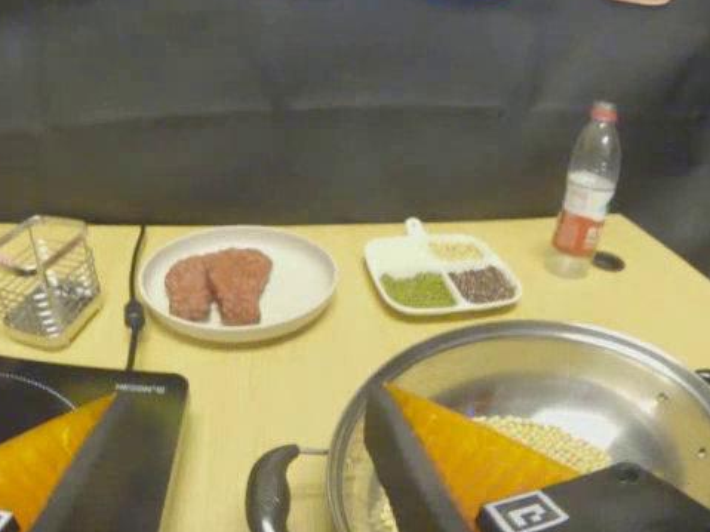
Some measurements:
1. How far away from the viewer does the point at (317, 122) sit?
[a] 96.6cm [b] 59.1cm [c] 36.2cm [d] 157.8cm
[b] 59.1cm
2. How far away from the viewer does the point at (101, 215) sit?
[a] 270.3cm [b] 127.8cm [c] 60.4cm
[c] 60.4cm
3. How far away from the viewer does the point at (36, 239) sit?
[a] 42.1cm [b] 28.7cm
[a] 42.1cm
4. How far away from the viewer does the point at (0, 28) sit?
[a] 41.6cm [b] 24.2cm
[a] 41.6cm
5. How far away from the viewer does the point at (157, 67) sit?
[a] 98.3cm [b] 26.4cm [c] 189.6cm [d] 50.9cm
[d] 50.9cm
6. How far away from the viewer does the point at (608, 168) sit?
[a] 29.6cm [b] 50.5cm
[b] 50.5cm
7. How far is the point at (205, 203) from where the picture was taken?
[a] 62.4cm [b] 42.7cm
[a] 62.4cm
